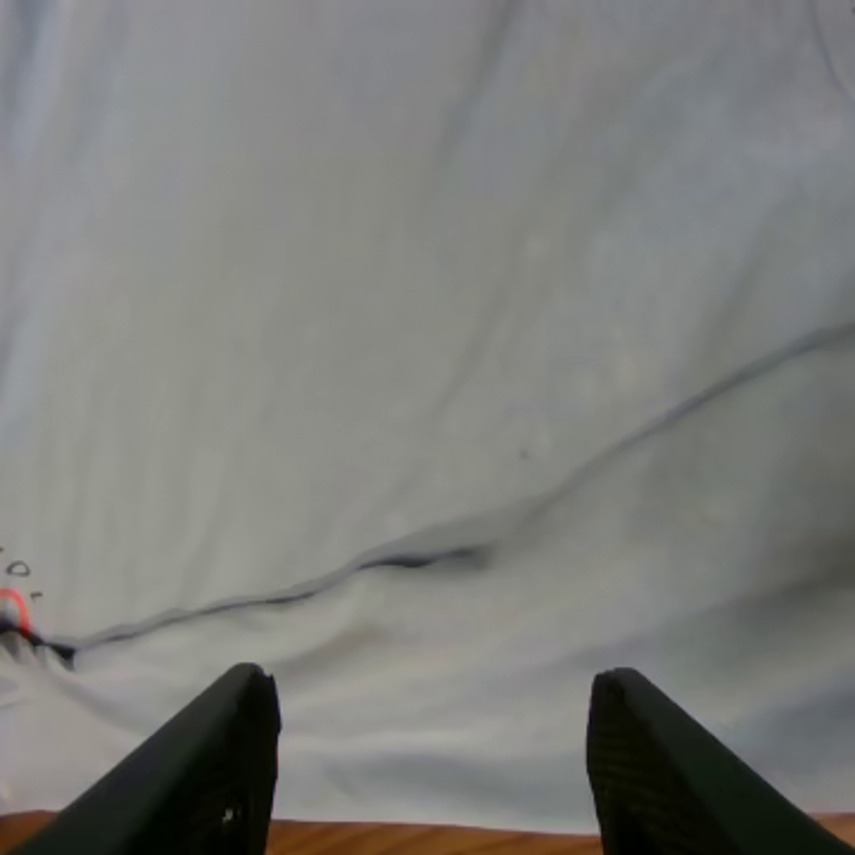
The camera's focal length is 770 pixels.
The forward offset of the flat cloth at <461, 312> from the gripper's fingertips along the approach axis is 12.9 cm.
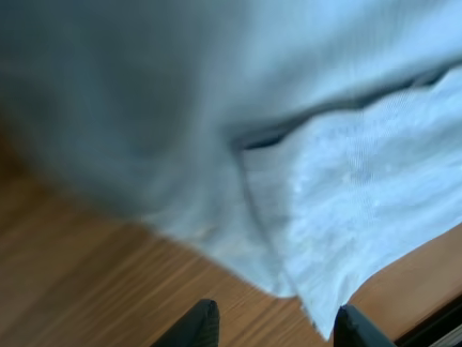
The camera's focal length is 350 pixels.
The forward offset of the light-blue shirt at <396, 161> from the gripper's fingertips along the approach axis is 6.3 cm.
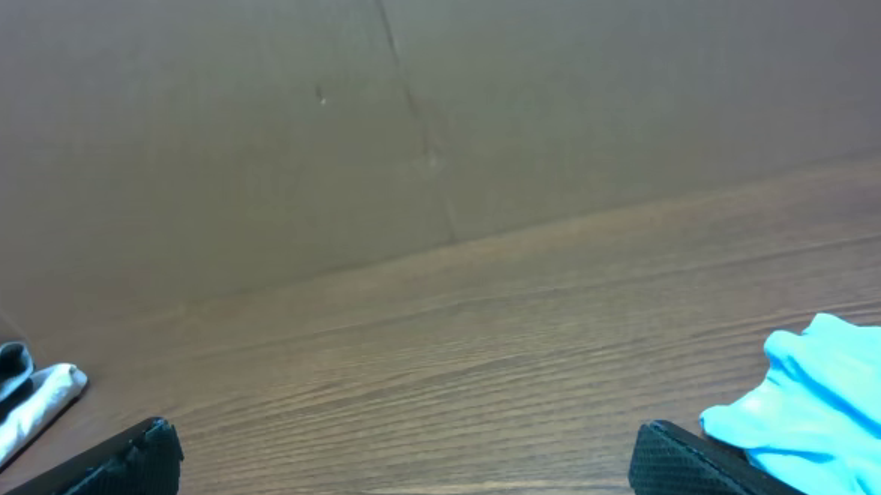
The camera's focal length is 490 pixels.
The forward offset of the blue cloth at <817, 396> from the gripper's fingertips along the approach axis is 14.6 cm.
